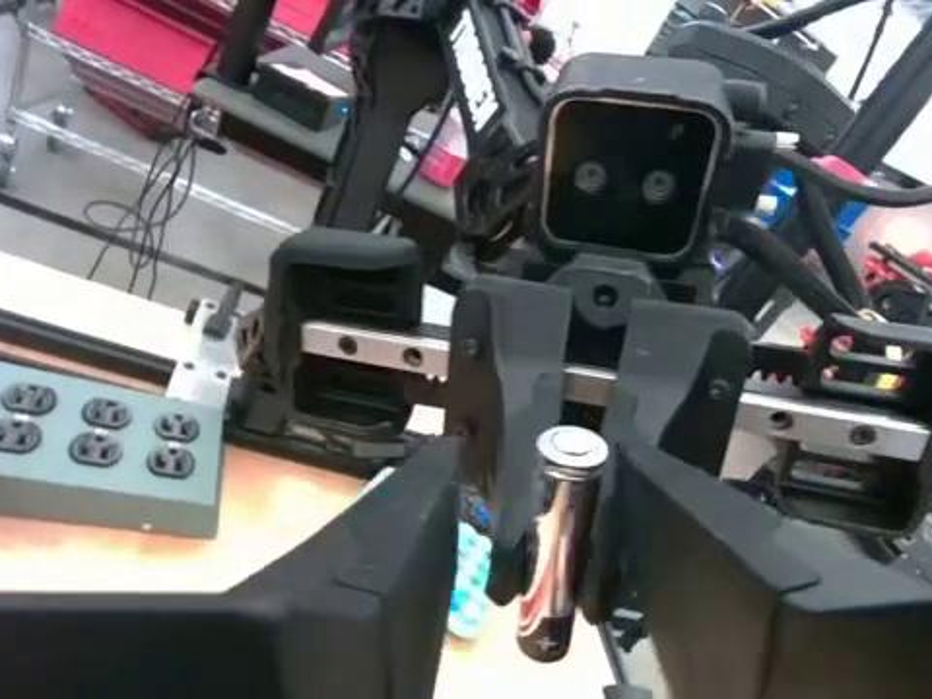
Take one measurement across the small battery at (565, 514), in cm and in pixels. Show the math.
Real size ~ 3.9 cm
Edges: (550, 660), (574, 428)
Apparent size = sqrt((574 - 550)**2 + (660 - 428)**2) = 233 px
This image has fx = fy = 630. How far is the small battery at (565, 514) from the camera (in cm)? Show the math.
Depth = focal length * real size / apparent size = 630 * 3.9 / 233 = 10.5 cm
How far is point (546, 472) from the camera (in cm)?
10.3
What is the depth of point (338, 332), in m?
0.180
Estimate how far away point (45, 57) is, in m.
2.367
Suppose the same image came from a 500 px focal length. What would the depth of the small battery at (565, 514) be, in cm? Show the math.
Depth = focal length * real size / apparent size = 500 * 3.9 / 233 = 8.4 cm
